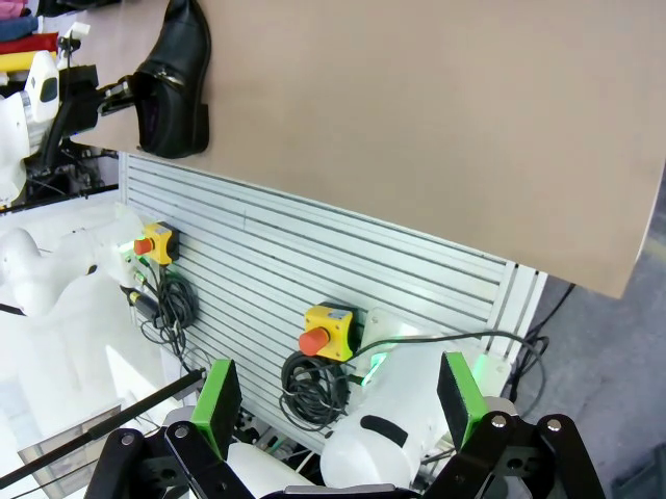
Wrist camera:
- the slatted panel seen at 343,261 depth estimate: 62.0 cm
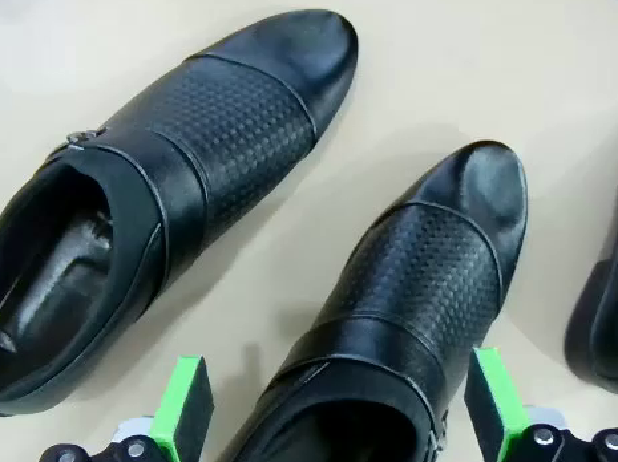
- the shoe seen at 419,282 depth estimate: 20.9 cm
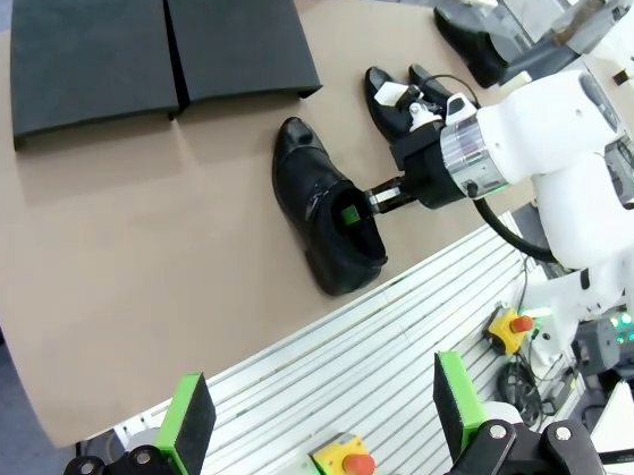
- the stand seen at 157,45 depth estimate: 47.3 cm
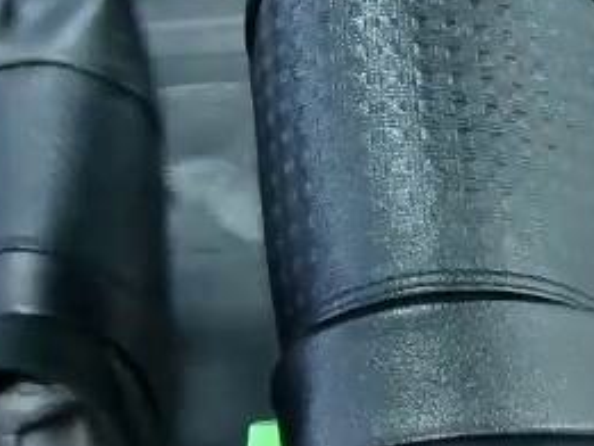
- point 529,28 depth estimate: 13.2 cm
